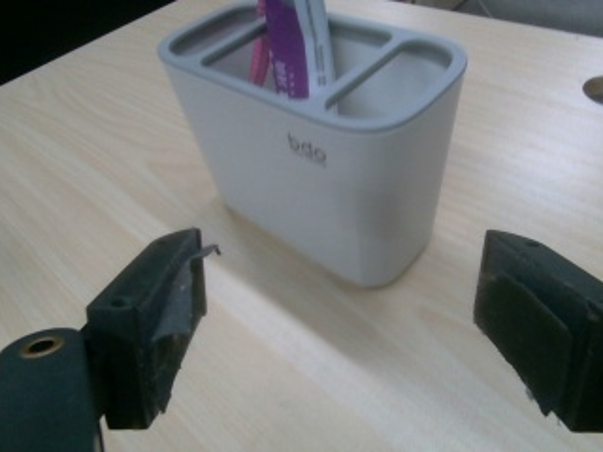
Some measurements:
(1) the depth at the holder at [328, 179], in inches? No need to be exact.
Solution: 7 in
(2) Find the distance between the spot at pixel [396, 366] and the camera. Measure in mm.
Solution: 204 mm
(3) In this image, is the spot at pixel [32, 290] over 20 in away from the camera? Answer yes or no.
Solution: No
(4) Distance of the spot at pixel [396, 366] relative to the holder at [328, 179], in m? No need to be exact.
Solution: 0.10 m
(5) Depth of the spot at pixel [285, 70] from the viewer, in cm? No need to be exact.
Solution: 22 cm
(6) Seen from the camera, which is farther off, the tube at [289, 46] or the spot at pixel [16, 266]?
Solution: The spot at pixel [16, 266]
